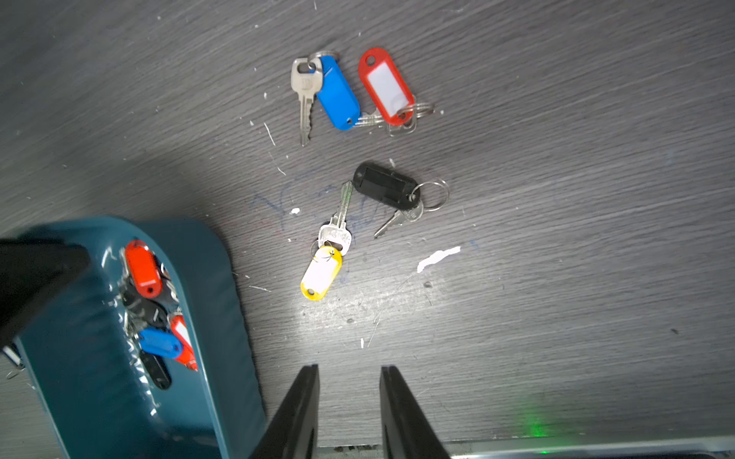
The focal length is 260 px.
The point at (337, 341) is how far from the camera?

221 mm.

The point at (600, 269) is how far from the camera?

167 mm.

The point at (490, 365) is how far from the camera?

197 mm.

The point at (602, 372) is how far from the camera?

181 mm.

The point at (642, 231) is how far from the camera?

158 mm.

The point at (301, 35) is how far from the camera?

174 mm.

